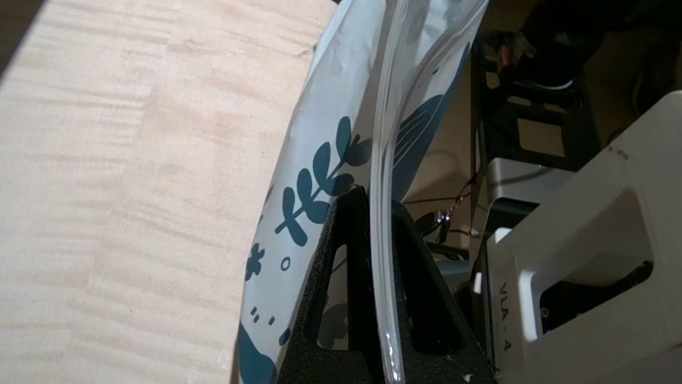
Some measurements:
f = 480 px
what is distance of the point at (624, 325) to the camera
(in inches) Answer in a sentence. The camera sees the point at (624, 325) at a depth of 11.3 inches.
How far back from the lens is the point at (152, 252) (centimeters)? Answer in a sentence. The range from the camera to the point at (152, 252) is 24.4 centimeters.
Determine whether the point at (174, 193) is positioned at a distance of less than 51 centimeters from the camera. yes
